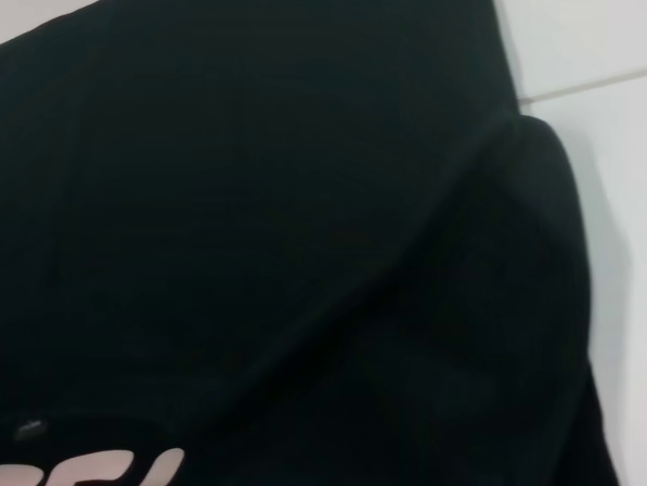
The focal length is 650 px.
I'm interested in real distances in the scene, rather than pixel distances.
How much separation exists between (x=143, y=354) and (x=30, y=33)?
33.7 centimetres

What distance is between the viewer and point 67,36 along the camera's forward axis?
1.595 feet

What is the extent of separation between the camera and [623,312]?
0.222 meters

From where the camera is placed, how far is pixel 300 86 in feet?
1.155

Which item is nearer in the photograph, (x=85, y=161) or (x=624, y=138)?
(x=624, y=138)

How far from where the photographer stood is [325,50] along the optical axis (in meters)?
0.360

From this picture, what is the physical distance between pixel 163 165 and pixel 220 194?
51mm

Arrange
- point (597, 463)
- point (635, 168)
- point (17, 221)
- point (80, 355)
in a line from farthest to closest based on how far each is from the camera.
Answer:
point (17, 221)
point (80, 355)
point (635, 168)
point (597, 463)

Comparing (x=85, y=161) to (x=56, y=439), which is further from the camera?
(x=85, y=161)

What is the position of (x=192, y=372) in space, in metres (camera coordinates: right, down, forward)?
(-0.055, 0.055, 0.277)

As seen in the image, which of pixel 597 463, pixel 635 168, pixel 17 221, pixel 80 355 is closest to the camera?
pixel 597 463

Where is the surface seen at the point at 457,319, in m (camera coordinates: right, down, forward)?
(0.050, 0.028, 0.243)

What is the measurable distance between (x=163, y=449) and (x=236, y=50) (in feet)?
0.775

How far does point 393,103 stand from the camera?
31.7 centimetres

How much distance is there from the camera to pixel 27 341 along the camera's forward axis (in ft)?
1.064

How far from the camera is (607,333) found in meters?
0.220

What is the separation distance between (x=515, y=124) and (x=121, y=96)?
0.824ft

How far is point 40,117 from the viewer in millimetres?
437

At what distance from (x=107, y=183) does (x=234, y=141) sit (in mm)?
79

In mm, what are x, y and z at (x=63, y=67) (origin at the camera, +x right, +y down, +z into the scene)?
(-179, -121, 462)

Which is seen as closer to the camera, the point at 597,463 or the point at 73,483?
the point at 597,463

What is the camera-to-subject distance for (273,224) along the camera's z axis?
0.304 metres

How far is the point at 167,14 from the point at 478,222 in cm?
28.9
